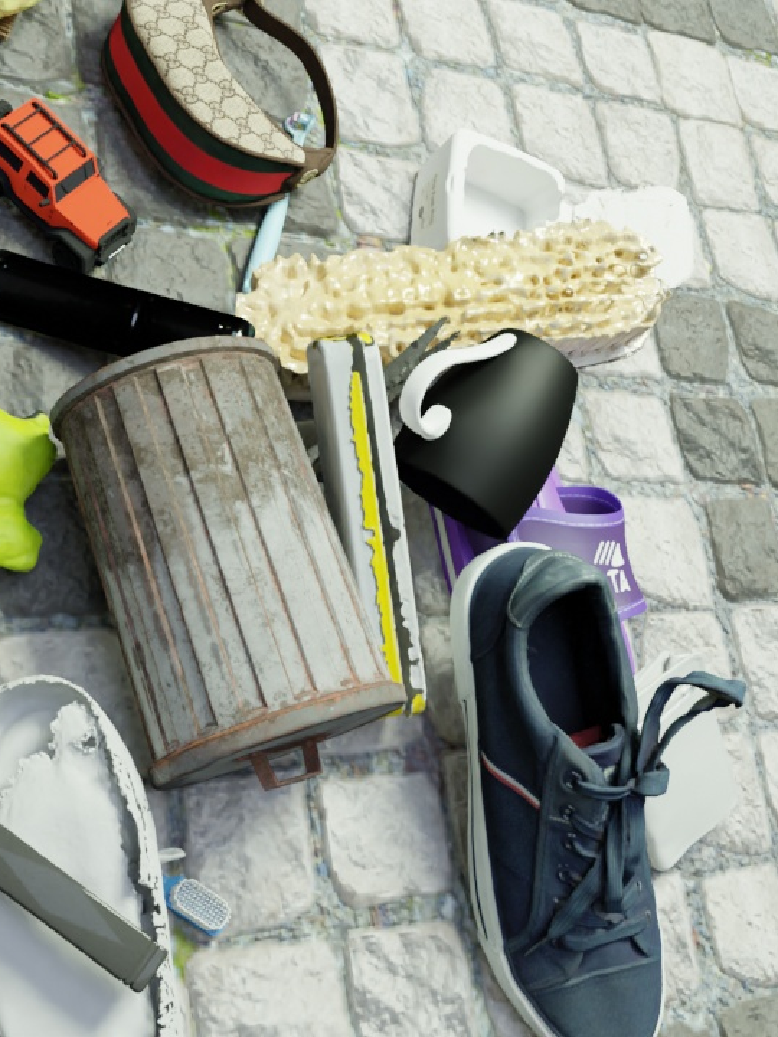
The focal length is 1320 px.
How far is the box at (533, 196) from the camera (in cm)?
89.9
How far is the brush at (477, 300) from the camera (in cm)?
79.9
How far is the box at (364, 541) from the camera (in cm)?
71.3
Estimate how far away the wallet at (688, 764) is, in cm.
80.4
